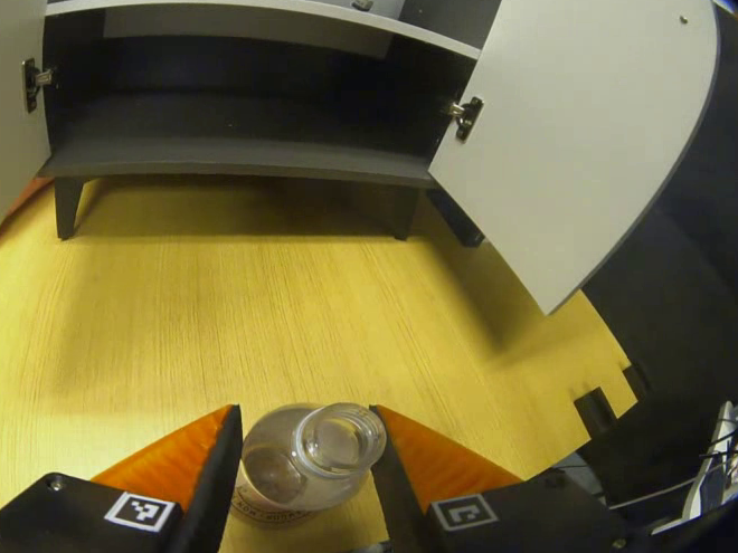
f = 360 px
Operator: how far the surface at <451, 123> from the grey cabinet located at <238, 155>
Robot: 9.9 in
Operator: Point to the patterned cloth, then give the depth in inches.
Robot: can't see any patterned cloth
